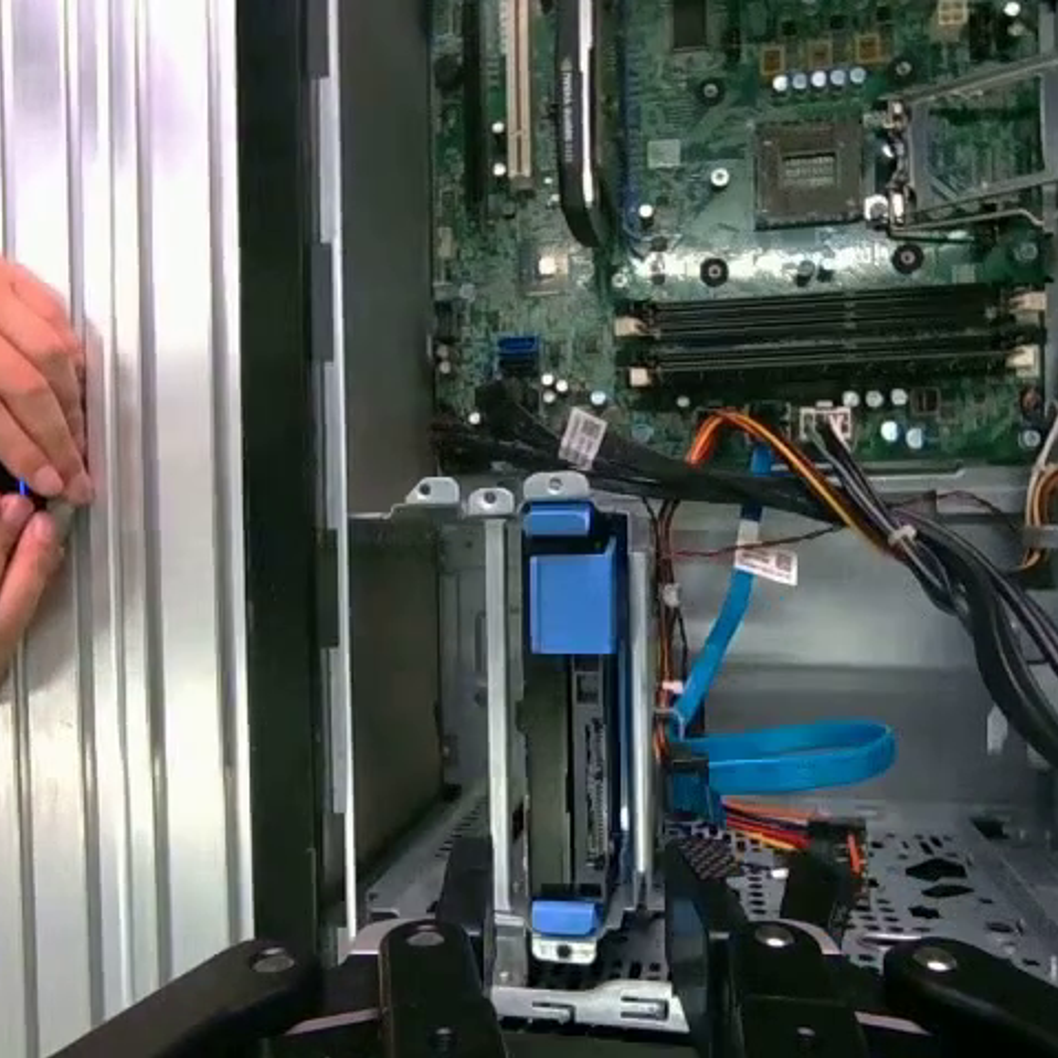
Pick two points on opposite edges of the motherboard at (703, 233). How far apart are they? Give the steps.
True span: about 24.7 cm
Opposite edges: (434, 233), (1050, 233)
Apparent span = 1050 - 434 = 616 px
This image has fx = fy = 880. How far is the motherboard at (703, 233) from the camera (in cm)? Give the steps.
Distance from the camera = focal length * true span / apparent span = 880 * 24.7 / 616 = 35.3 cm
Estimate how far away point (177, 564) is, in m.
0.435
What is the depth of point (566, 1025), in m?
0.223
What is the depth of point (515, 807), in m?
0.245
